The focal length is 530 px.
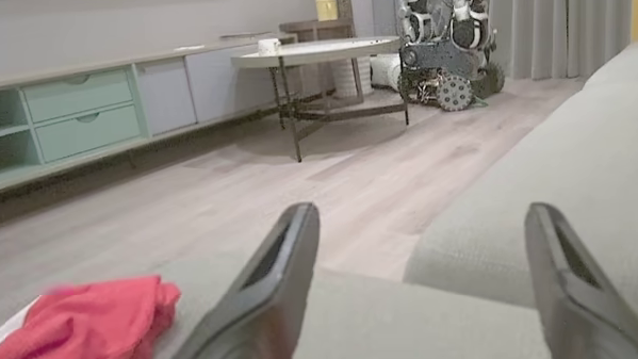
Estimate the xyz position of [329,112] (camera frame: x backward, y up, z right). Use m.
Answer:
(-2.750, 0.346, 0.063)

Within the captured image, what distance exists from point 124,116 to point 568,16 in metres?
2.73

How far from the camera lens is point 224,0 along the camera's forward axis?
9.998 feet

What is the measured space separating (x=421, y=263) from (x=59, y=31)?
7.494ft

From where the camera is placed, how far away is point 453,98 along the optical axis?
2.85 m

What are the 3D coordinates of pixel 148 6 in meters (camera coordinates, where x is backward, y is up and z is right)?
(-2.724, 0.838, -0.809)

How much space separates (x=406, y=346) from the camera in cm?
39.7

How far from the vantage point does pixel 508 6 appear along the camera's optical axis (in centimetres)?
348.3

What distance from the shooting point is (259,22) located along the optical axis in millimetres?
3247

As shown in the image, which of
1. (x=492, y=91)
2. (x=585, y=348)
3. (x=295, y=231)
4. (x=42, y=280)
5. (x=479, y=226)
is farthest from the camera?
(x=492, y=91)

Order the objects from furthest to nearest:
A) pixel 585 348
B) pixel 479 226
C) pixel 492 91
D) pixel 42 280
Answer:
pixel 492 91
pixel 42 280
pixel 479 226
pixel 585 348

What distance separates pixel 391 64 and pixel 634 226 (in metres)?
3.08

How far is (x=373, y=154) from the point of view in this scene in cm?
225.3

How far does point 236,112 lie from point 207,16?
61.7cm

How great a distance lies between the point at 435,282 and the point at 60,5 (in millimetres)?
2342

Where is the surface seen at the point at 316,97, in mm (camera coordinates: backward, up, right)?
(-3460, 530, -3)

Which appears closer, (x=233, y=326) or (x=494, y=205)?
(x=233, y=326)

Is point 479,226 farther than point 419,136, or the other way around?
point 419,136

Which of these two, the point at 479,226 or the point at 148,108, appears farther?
the point at 148,108

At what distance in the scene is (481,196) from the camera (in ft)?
2.41

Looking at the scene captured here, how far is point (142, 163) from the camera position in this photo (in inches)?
103.88

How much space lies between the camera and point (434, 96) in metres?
3.00

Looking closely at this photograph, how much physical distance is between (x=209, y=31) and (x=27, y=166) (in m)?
1.24
